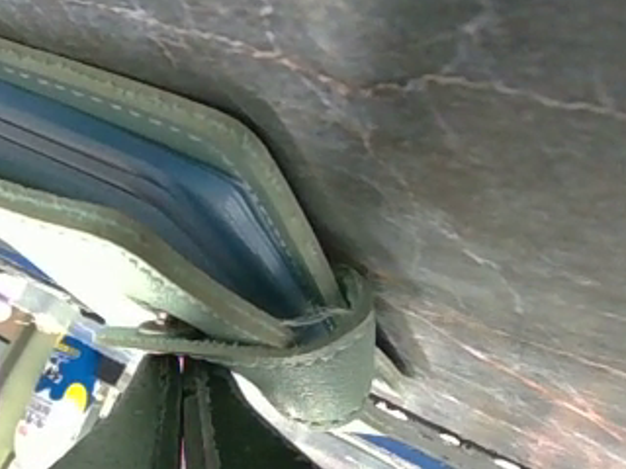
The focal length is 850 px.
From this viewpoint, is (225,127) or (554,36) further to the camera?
(225,127)

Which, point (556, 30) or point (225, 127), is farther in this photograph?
point (225, 127)

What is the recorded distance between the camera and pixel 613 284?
0.255 ft

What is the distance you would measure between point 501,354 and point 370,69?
2.51 inches

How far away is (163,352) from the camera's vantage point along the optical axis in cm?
12.3

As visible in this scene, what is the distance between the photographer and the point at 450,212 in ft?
0.260

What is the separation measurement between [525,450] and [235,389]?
0.081 m

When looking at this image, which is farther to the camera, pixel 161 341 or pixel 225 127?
pixel 161 341

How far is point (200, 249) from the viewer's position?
0.332ft

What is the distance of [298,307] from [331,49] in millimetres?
57

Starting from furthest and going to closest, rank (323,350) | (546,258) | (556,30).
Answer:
(323,350) > (546,258) > (556,30)

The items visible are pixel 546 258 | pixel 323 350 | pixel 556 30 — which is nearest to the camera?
pixel 556 30

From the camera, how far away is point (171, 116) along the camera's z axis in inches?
3.30

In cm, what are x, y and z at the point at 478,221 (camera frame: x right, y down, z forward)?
(1.4, -0.1, 7.9)

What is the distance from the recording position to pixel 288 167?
0.088 m

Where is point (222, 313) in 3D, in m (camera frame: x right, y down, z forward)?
(-0.012, 0.010, 0.107)

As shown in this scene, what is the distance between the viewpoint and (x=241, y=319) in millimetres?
109

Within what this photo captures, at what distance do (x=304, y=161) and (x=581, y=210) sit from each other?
2.8 centimetres

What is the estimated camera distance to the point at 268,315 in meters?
0.113

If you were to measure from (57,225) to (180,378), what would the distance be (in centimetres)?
3.4

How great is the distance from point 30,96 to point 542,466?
136 millimetres

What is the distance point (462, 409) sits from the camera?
166 mm

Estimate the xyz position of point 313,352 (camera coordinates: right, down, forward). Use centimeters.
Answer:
(0.0, 1.6, 11.8)
